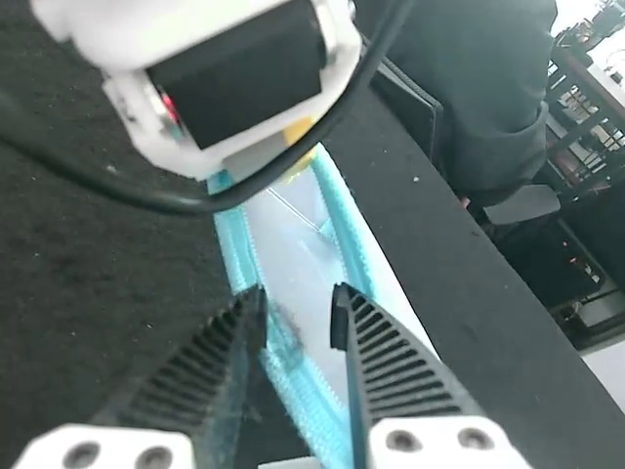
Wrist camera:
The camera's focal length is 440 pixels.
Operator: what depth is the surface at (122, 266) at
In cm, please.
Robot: Roughly 22.4 cm.
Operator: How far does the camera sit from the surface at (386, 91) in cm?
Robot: Roughly 49.2 cm.
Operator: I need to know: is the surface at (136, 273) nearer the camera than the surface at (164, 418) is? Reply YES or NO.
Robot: NO.
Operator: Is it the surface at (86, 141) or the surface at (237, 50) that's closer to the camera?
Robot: The surface at (237, 50).
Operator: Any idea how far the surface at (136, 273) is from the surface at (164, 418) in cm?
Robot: Roughly 16.0 cm.
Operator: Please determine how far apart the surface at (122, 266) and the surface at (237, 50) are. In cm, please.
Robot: Roughly 16.6 cm.
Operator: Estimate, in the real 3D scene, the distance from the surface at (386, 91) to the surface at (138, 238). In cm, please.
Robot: Roughly 34.9 cm.
